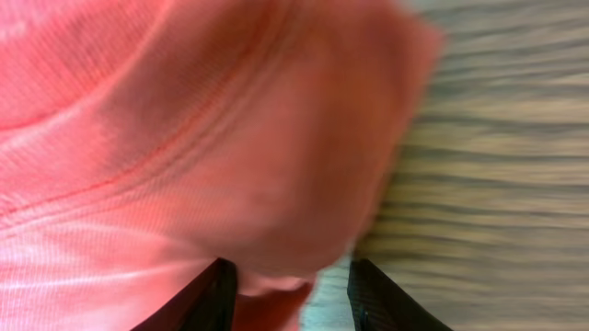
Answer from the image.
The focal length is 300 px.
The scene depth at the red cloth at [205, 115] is 89 mm.
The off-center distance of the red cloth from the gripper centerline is 26 mm left.
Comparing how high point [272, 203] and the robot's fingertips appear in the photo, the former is higher.
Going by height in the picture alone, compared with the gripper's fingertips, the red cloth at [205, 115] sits higher.
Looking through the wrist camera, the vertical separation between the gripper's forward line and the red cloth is 47 mm up.
